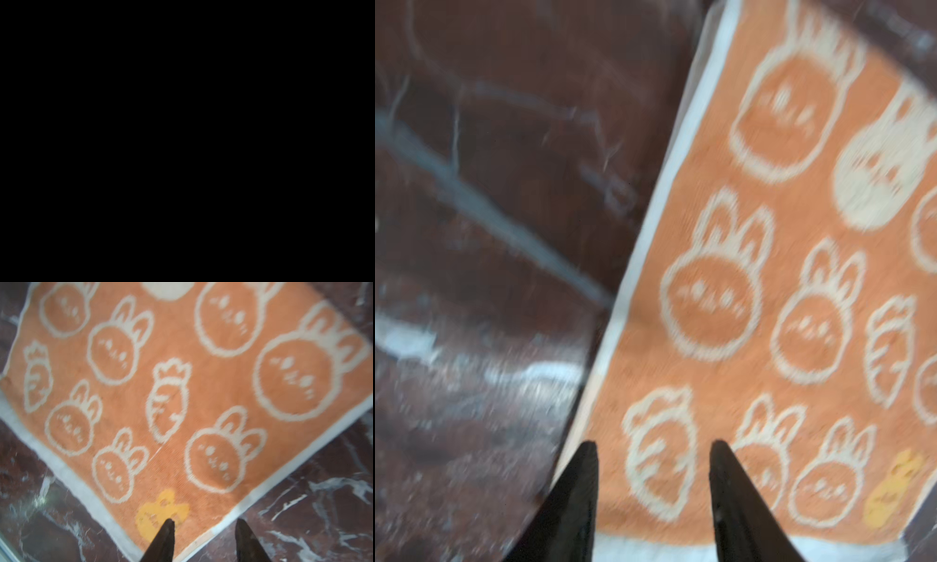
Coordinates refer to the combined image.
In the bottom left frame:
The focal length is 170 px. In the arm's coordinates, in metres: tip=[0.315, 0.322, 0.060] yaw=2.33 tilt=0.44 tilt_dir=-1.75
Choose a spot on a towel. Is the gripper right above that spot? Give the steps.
Towel: at (177, 397)
Going straight down, the gripper lands at: (215, 489)
Error right in the picture ≈ -0.032 m
Error up in the picture ≈ 0.071 m
Picture right, in the arm's axes = (cos(yaw), sin(yaw)) = (cos(2.33), sin(2.33)) = (-0.688, 0.725)
Picture up, in the arm's axes = (-sin(yaw), cos(yaw)) = (-0.725, -0.688)
Move = error right × picture right + error up × picture up = -0.032 × (-0.688, 0.725) + 0.071 × (-0.725, -0.688) = (-0.029, -0.072) m
New position = tip + move = (0.315, 0.322) + (-0.029, -0.072) = (0.286, 0.250) m
Distance to move = √((-0.029)² + (-0.072)²) = 0.078 m
Lined up (within 0.02 m)? 0.078 ≥ 0.02, so no
